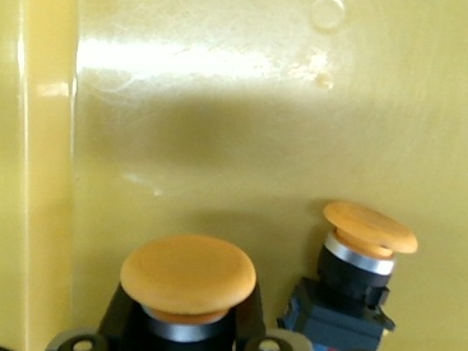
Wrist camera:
the yellow-capped button located at 188,277 - width ... 4 centimeters.
depth at the yellow tray ... 21 centimeters.
